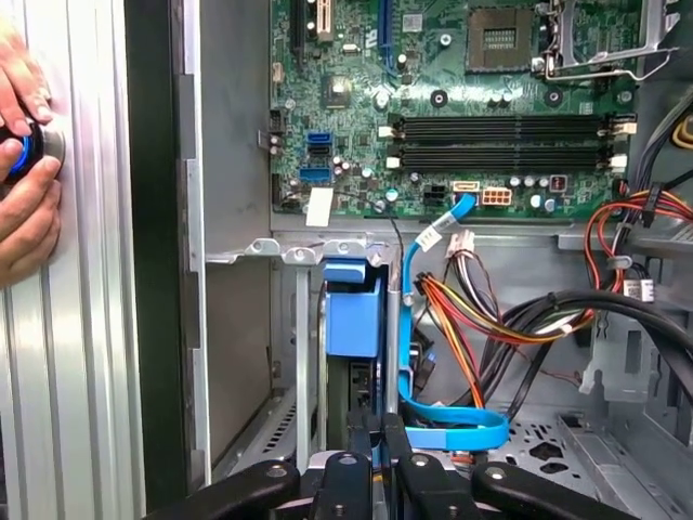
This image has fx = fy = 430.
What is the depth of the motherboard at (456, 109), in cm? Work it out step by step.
True size ≈ 24.1 cm
Edges: (271, 109), (633, 109)
Size in the image = 633 - 271 = 362 px
Distance = focal length · true size / size in the image = 430 · 24.1 / 362 = 28.6 cm
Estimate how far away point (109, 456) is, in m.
0.385
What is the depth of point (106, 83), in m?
0.346
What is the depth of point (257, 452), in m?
0.236
